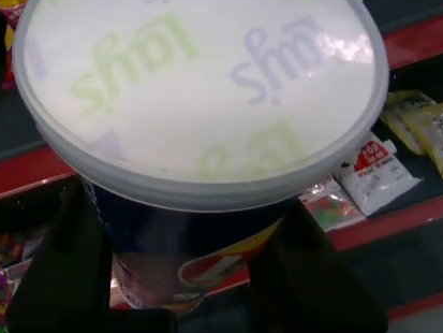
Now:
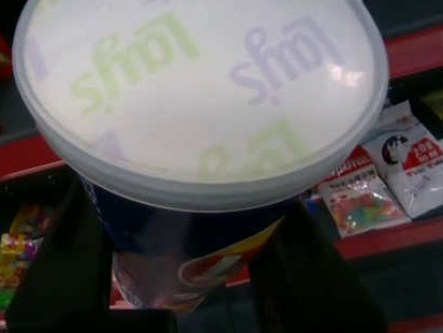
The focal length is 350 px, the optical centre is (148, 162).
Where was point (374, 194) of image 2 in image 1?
[332, 196]
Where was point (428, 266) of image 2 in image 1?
[388, 261]
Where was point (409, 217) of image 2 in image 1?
[364, 215]
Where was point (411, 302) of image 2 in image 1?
[376, 296]
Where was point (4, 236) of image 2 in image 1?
out of view
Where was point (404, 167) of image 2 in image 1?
[356, 168]
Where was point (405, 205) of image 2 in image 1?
[360, 204]
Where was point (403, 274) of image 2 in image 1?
[367, 270]
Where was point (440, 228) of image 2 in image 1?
[391, 223]
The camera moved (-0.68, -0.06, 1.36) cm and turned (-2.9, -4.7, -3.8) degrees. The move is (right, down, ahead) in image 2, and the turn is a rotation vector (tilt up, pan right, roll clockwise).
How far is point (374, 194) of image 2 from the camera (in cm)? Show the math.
Match in image 1: (332, 196)
Lens distortion: small
With the camera's turn undone = (332, 196) rotated by (2.9, 4.7, 3.8) degrees = (367, 193)
Disparity in x = 367 − 374 = -7 px, too small to triangulate
Depth ≈ 64.4 cm
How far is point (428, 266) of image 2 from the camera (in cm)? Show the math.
Match in image 1: (388, 261)
Lens distortion: small
With the camera's turn undone = (388, 261) rotated by (2.9, 4.7, 3.8) degrees = (422, 265)
Disparity in x = 422 − 428 = -6 px, too small to triangulate
Depth ≈ 93.2 cm
